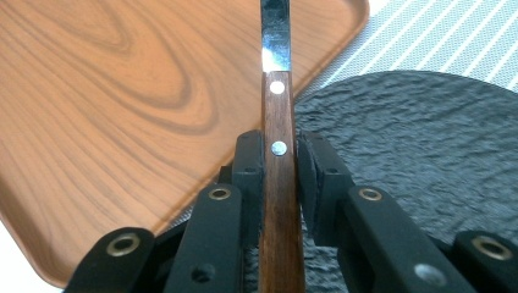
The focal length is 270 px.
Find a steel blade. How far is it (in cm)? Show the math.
Pixel: (275, 37)
Edge pixels: (262, 36), (290, 36)
Size in pixels = 290 − 262 = 28 px
Real size ≈ 1.2 cm
Distance = focal length × real size / size in pixels = 270 × 1.2 / 28 = 11.6 cm
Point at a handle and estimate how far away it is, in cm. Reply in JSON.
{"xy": [277, 183], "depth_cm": 9.4}
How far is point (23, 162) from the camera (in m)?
0.17
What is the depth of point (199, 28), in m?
0.20
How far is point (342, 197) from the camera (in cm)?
7.6
